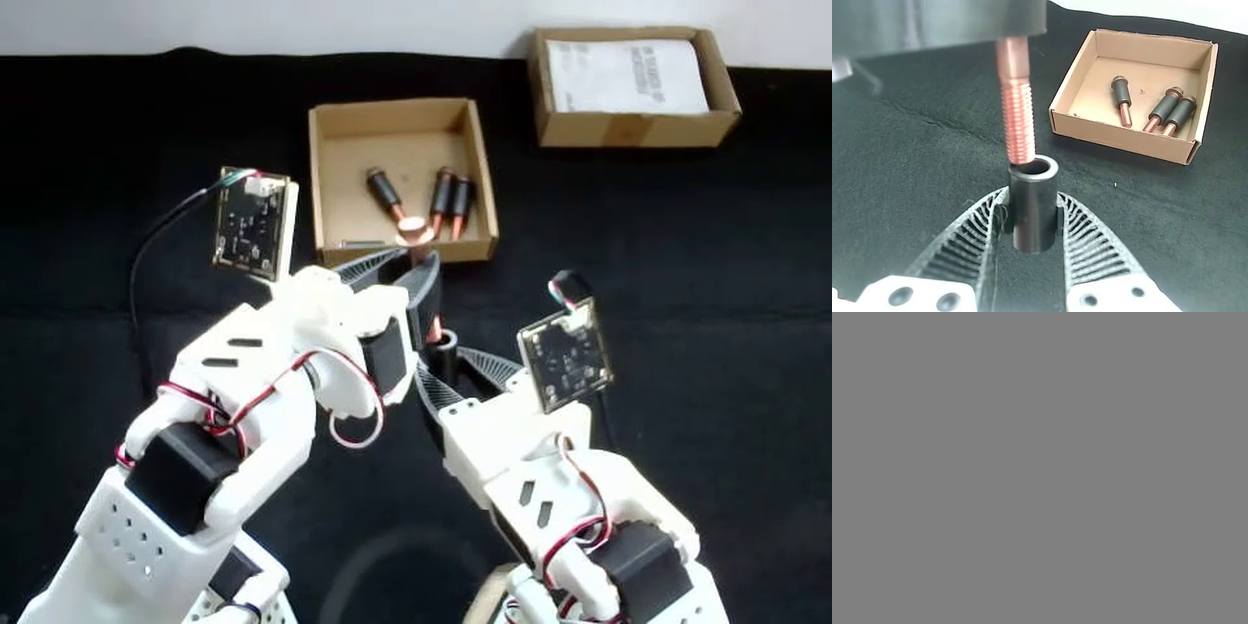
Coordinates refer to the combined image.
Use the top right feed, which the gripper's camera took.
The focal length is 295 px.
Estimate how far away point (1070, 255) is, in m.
0.094
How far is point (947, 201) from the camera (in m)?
0.317
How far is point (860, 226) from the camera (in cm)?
31.5
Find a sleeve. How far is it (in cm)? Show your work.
Location: (1035, 222)
Edges: (1028, 253), (1036, 156)
Span in pixels = sqrt((1036 - 1028)^2 + (253 - 156)^2) = 97 px
Real span ≈ 4.1 cm
Distance from the camera = focal length * real span / span in pixels = 295 * 4.1 / 97 = 12.5 cm
